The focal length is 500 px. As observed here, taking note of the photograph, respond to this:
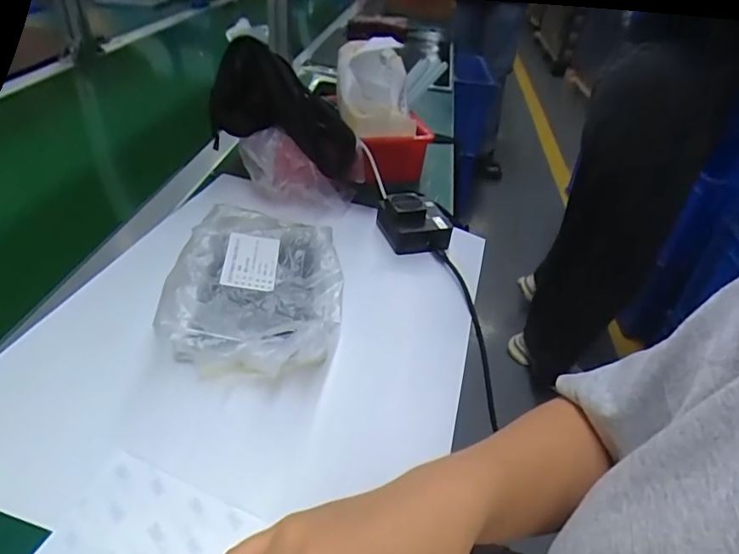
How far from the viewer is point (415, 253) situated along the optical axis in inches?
23.16

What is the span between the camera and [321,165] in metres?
0.614

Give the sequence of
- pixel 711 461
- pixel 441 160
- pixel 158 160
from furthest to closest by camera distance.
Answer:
pixel 158 160
pixel 441 160
pixel 711 461

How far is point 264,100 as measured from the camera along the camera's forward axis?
1.961ft

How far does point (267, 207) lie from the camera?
62.2cm

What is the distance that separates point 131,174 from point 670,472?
1338mm

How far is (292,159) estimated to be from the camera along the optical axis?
1.984 feet

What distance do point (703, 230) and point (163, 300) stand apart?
1297 millimetres

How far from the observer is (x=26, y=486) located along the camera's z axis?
332 mm

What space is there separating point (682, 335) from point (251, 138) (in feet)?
1.671

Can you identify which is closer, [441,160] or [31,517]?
[31,517]

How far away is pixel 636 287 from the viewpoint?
1.372 m

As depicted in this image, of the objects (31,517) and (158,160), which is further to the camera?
(158,160)

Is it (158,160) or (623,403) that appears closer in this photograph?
(623,403)

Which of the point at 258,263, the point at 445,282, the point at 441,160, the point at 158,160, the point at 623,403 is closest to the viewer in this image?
the point at 623,403

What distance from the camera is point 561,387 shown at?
13.74 inches

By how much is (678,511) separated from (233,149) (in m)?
0.600

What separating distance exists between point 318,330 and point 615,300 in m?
1.275

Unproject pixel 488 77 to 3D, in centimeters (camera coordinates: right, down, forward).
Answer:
(43.5, -72.5, 180.4)

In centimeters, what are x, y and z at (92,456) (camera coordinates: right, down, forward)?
(-19.3, 12.5, 34.5)

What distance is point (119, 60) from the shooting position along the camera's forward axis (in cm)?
109.1

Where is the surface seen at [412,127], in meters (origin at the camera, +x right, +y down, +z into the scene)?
(0.061, -0.212, 0.703)

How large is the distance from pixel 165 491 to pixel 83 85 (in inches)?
40.79
